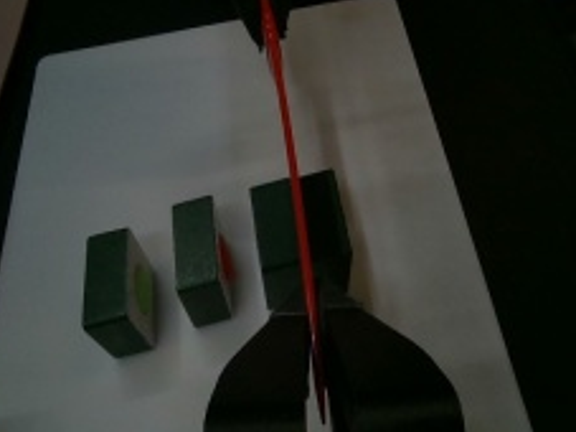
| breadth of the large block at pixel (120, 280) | 3.1 cm |
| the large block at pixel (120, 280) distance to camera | 16.1 cm |
